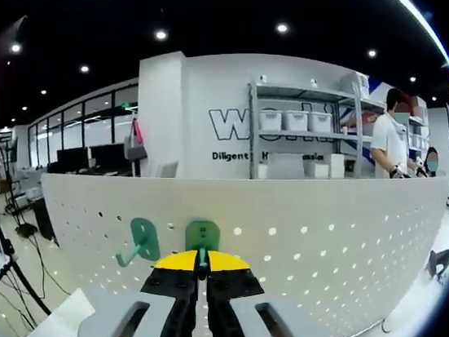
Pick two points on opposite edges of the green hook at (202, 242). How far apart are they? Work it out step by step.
True size ≈ 2.5 cm
Edges: (186, 242), (219, 244)
Size in the image = √((219 - 186)² + (244 - 242)²) = 33 px
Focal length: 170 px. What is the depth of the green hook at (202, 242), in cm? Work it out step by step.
Depth = focal length · true size / size in the image = 170 · 2.5 / 33 = 12.9 cm
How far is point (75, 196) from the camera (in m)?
0.152
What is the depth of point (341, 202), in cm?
9.9
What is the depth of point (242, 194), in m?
0.114
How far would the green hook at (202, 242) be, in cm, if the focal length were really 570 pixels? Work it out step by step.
Depth = focal length · true size / size in the image = 570 · 2.5 / 33 = 43.2 cm
